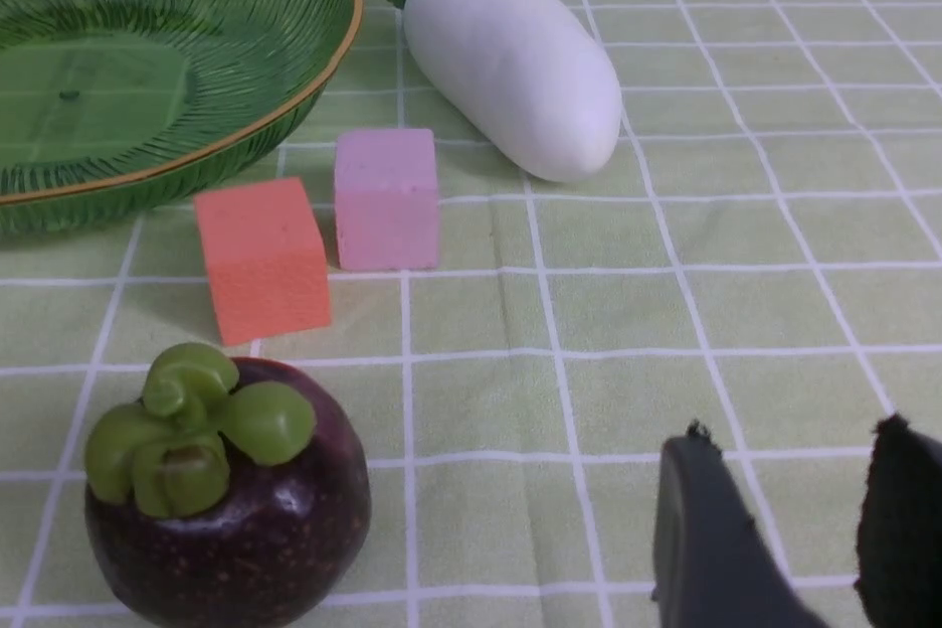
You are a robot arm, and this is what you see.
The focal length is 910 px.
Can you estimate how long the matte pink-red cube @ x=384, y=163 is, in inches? 1.9 in.
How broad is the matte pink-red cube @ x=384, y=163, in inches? 1.3 in.
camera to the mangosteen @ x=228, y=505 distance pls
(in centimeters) 19.0 cm.
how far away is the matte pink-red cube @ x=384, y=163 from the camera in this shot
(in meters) 0.299 m.
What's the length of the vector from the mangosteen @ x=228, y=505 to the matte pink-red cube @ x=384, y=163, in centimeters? 14.1 cm.
